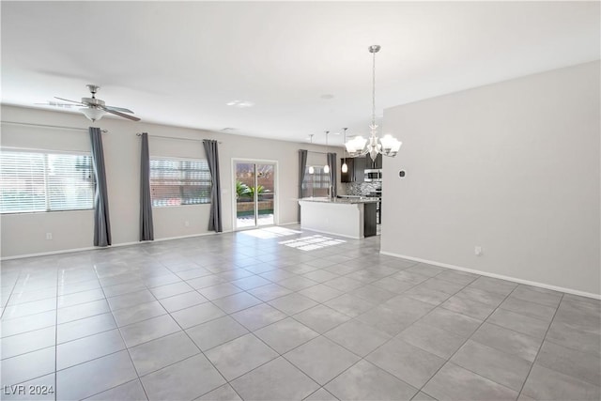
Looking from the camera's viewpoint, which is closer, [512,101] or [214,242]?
[512,101]

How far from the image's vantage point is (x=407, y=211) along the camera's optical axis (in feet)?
16.3

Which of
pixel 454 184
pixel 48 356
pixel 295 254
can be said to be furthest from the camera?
pixel 295 254

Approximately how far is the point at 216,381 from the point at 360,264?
322cm

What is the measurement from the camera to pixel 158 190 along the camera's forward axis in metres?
6.73

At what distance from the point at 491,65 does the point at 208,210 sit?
6620 mm

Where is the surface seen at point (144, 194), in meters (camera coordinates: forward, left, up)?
(6.34, 3.54, 0.13)

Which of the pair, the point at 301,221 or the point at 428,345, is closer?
the point at 428,345

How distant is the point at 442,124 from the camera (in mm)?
4430

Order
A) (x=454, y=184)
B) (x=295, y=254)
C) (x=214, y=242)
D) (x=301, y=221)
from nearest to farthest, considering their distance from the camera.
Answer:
(x=454, y=184)
(x=295, y=254)
(x=214, y=242)
(x=301, y=221)

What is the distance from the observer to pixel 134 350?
236cm

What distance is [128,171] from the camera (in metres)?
6.23

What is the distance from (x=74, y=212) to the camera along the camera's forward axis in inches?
222

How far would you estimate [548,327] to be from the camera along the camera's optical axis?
2.69m

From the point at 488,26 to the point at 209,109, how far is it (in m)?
4.31

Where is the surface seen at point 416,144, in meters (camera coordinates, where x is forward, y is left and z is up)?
(4.76, -1.97, 0.96)

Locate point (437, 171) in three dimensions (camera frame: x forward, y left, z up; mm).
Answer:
(4555, -2221, 473)

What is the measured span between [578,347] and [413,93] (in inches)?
137

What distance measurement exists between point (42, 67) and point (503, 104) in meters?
5.83

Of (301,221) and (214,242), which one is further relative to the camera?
(301,221)

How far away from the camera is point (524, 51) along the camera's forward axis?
9.61ft

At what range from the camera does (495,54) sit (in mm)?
3002

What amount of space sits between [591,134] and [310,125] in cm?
468
